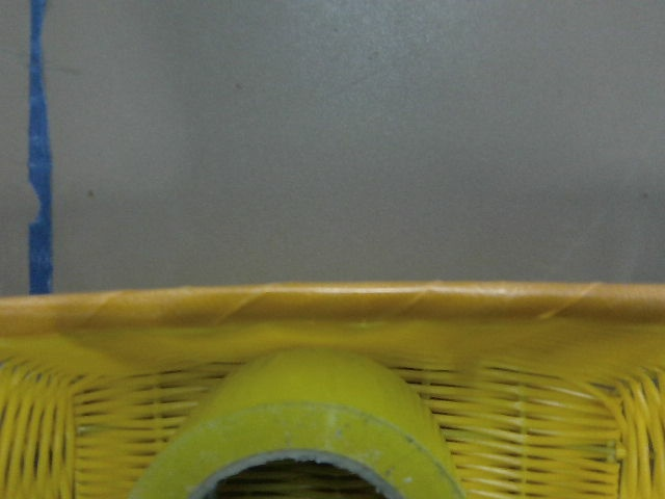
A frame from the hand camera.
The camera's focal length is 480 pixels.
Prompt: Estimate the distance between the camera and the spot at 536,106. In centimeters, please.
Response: 19.6

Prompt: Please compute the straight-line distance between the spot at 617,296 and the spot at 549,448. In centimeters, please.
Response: 8.6

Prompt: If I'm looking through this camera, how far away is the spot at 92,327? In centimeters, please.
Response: 15.8

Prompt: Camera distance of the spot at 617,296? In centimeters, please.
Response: 13.1

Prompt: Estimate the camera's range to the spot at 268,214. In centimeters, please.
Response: 19.7

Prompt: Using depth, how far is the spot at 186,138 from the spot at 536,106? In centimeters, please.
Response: 14.4

